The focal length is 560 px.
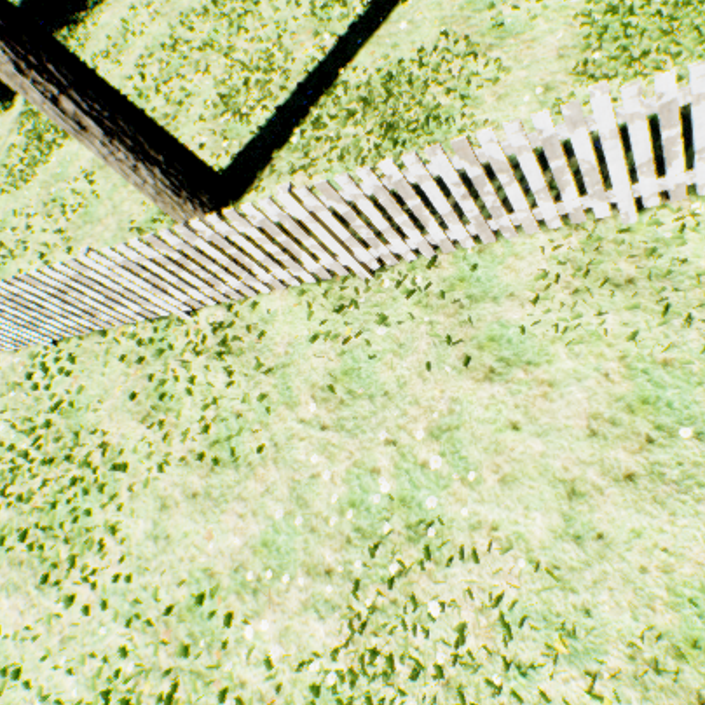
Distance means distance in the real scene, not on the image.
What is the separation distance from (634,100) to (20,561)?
7440 mm

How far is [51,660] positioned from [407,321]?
4.66 meters

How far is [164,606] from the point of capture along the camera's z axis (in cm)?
538

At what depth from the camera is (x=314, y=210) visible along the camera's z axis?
471 cm

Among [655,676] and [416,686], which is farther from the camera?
[416,686]

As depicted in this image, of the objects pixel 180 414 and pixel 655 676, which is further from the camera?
pixel 180 414

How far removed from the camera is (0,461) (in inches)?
306

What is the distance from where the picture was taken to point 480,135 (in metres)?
3.69

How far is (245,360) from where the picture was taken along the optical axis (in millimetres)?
6126

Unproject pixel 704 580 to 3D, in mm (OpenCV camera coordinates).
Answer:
(2121, 1367, 3168)

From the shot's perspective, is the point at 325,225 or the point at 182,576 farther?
the point at 182,576

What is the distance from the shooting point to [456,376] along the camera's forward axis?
183 inches

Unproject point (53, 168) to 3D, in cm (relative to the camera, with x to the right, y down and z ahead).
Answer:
(-544, -345, 1105)

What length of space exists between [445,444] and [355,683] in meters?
1.80

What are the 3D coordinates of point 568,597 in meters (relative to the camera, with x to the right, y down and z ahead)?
(1.42, 1.59, 3.55)

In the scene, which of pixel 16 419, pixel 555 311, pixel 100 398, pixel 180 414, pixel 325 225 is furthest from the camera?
pixel 16 419

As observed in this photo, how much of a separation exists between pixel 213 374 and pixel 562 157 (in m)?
4.22

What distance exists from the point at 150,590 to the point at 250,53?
777cm

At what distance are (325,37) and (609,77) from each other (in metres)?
4.52

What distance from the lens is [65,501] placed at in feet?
22.2

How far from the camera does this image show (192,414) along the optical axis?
20.4ft

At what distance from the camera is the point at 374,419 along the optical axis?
493cm

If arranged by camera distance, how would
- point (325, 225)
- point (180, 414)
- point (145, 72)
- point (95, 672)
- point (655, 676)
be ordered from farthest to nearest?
point (145, 72)
point (180, 414)
point (95, 672)
point (325, 225)
point (655, 676)
